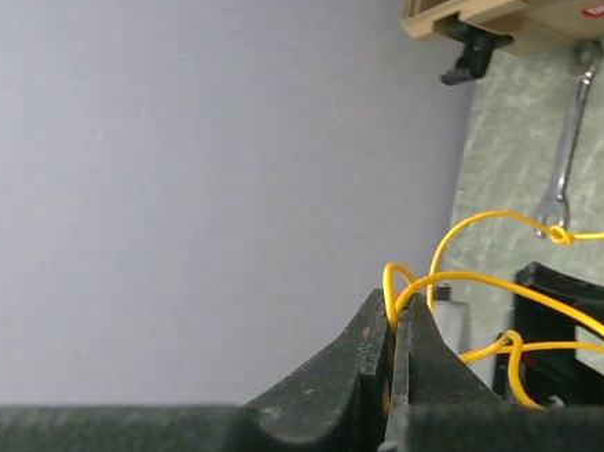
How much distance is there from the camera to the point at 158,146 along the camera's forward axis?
0.718 meters

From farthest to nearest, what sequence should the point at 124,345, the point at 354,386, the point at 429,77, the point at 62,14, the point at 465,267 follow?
the point at 429,77 > the point at 465,267 > the point at 124,345 > the point at 62,14 > the point at 354,386

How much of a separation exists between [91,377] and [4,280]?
0.136m

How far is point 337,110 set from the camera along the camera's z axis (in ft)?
2.585

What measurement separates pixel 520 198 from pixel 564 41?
0.189m

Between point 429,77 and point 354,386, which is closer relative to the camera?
point 354,386

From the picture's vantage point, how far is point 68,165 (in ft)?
2.259

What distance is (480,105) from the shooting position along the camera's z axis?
0.797 meters

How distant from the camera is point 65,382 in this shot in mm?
705

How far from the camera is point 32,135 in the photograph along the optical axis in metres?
0.675

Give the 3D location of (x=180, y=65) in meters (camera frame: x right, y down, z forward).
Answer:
(-0.134, -0.184, 0.719)

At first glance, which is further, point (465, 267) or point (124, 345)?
point (465, 267)

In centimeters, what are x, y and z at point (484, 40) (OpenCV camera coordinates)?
(18.6, -19.1, 58.7)

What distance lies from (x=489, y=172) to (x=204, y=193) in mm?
358

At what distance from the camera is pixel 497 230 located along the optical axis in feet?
2.377

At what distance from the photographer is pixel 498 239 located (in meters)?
0.722

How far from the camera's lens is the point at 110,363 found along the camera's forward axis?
0.720 metres

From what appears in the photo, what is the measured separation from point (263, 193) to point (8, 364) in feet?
1.061

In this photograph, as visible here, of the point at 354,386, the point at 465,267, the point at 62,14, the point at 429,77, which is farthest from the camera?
the point at 429,77

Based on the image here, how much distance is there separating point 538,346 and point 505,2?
32.7cm

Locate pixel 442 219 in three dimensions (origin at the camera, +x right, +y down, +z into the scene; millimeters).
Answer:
(206, -10, 858)

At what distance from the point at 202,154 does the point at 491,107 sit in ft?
1.233

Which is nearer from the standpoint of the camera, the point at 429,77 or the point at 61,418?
the point at 61,418
